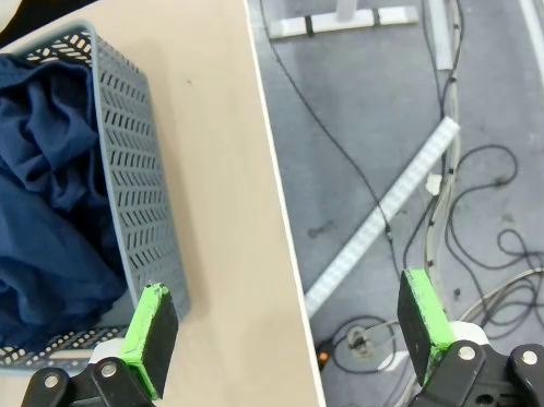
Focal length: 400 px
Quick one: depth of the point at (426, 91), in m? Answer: Approximately 1.213 m
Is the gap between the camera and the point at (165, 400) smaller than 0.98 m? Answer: Yes
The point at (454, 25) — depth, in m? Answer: Approximately 1.184 m
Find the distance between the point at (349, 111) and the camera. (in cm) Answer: Approximately 124.4 cm
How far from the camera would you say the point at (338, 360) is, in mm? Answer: Approximately 1304 mm
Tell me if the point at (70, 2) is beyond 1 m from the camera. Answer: No
